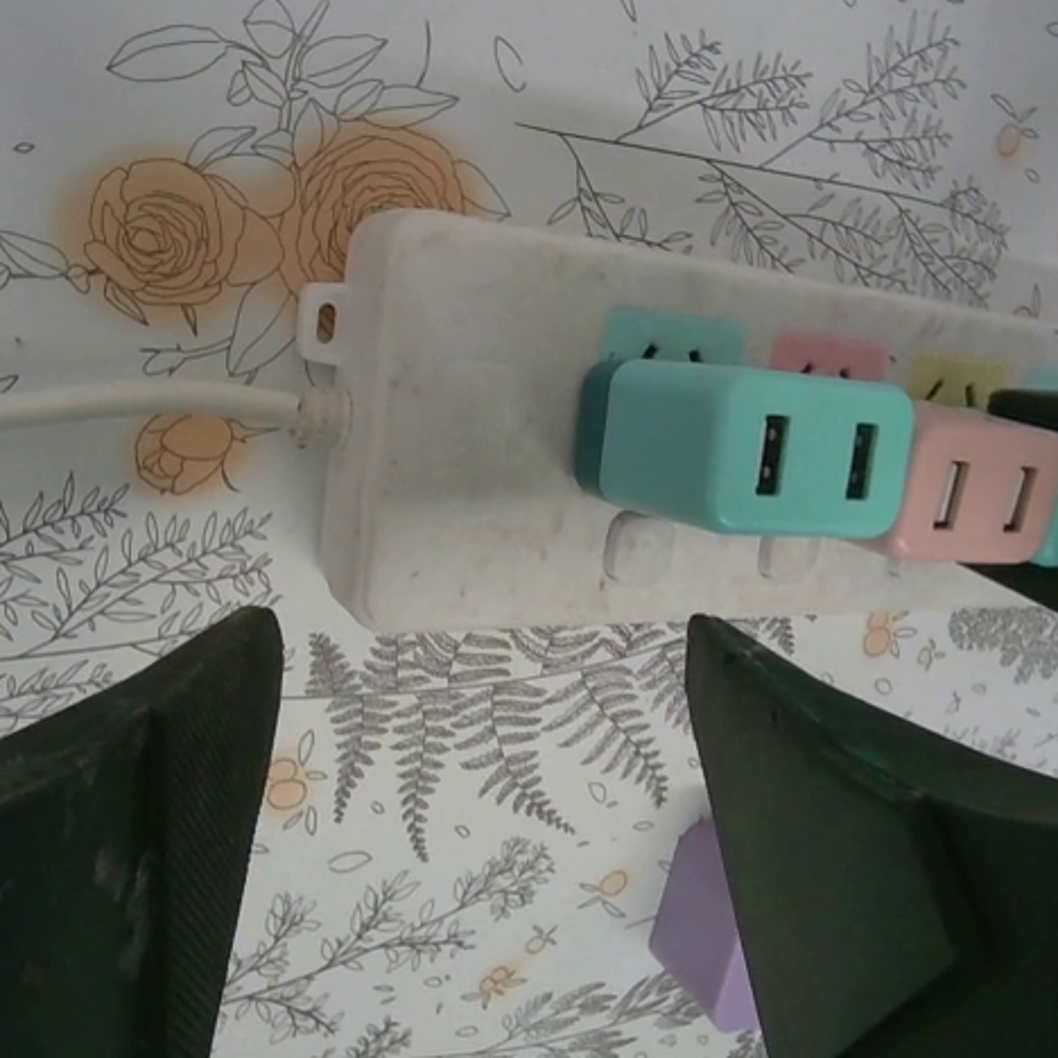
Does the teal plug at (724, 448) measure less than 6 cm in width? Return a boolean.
true
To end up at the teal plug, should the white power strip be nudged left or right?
right
